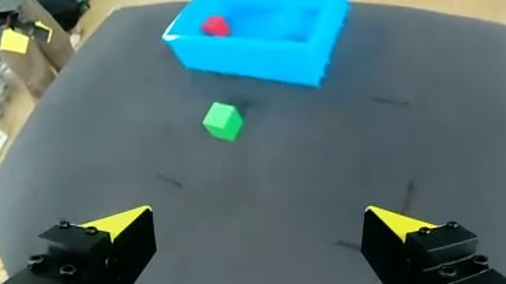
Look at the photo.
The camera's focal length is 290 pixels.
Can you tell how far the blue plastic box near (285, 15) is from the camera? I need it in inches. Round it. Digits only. 17
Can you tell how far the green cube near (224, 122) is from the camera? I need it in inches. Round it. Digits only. 13
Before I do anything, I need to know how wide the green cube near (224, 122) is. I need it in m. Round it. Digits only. 0.04
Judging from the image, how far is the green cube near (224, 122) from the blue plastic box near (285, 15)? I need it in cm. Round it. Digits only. 22
